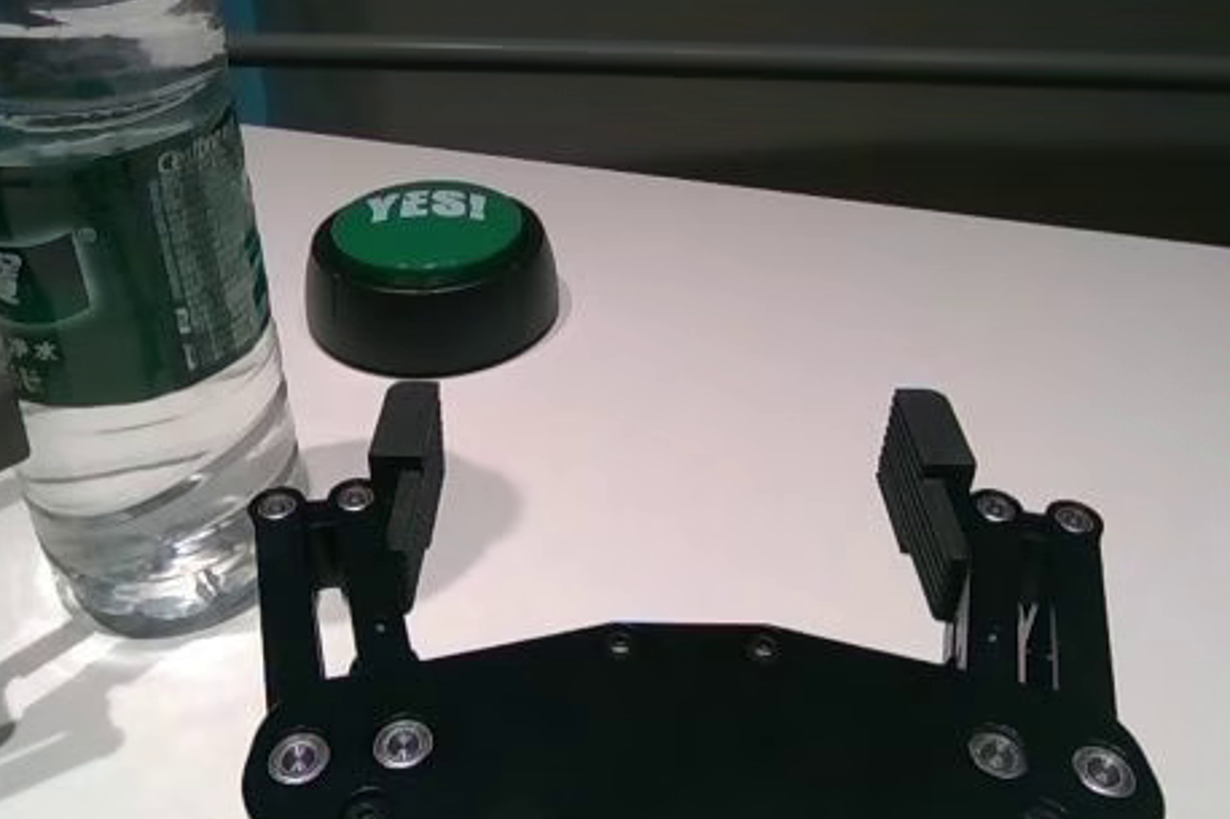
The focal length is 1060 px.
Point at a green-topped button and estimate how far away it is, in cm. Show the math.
Location: (431, 272)
Opposite edges: (307, 277), (554, 277)
Span in pixels = 554 - 307 = 247 px
True span: about 8.1 cm
Distance from the camera = focal length * true span / span in pixels = 1060 * 8.1 / 247 = 34.8 cm
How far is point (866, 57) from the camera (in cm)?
76.6
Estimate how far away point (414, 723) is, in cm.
10.3
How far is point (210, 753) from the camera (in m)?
0.225
